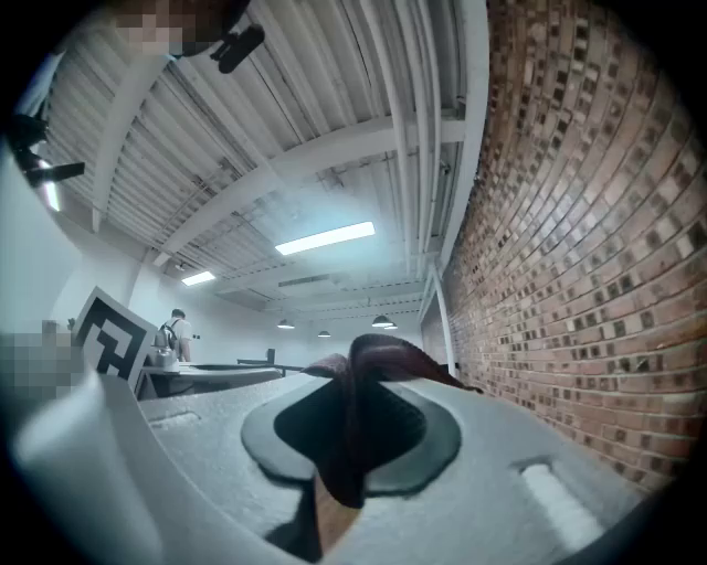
- the spot at pixel 370,277/the spot at pixel 306,240 farther from lens: The spot at pixel 370,277.
- distance from camera to the spot at pixel 275,139: 1.21 metres.
- further back: the spot at pixel 426,176 or the spot at pixel 313,217: The spot at pixel 313,217.
- camera depth of the spot at pixel 306,167: 1.24 metres.
- the spot at pixel 277,168 depth from viewpoint: 1.25 metres.
